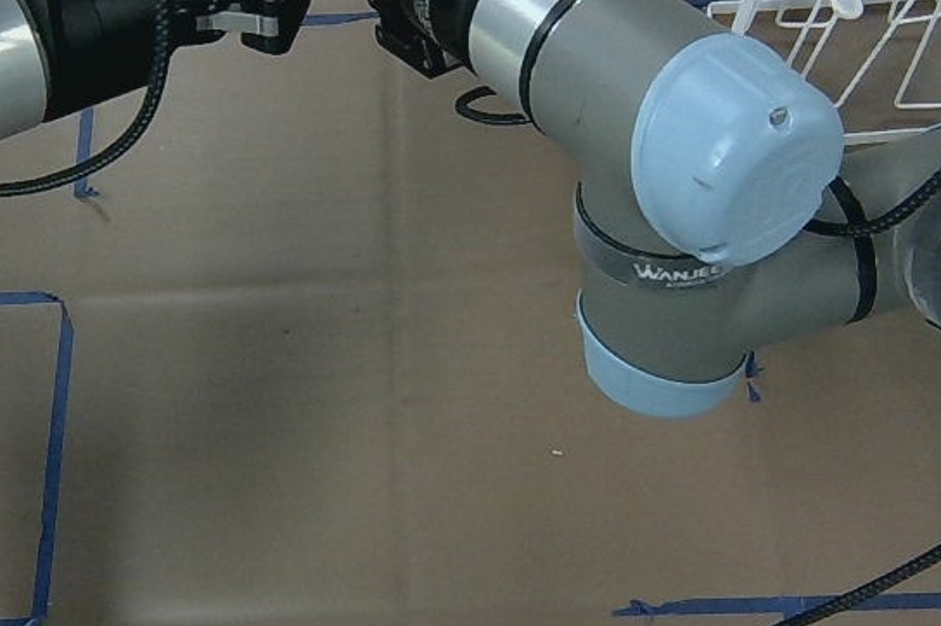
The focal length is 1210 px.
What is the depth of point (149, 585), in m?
0.802
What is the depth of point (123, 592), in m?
0.800
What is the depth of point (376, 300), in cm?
88.0
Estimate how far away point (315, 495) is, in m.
0.825
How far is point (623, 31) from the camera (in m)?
0.460
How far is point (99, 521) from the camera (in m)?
0.825
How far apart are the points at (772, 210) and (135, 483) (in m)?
0.520
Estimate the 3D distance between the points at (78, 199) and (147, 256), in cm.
7.7
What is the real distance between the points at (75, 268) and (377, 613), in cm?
34.2
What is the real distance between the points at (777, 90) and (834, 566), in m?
0.465
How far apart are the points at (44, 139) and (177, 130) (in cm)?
10.5
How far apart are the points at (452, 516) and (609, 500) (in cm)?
10.6
